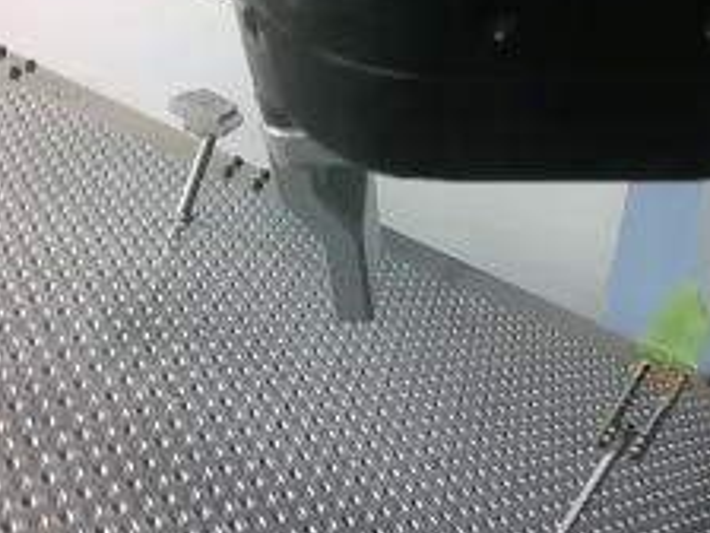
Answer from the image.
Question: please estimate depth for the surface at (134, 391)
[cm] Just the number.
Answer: 62.0

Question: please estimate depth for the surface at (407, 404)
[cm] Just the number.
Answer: 71.9

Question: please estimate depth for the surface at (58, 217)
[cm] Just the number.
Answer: 75.9

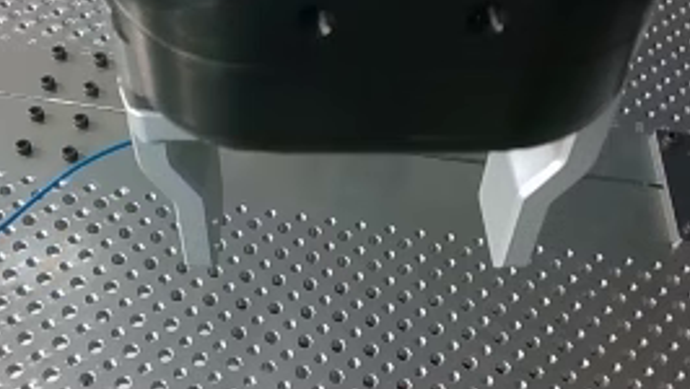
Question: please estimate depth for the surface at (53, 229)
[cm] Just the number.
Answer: 48.3

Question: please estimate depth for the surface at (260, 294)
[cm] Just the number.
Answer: 48.0

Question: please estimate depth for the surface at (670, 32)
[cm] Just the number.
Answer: 69.1

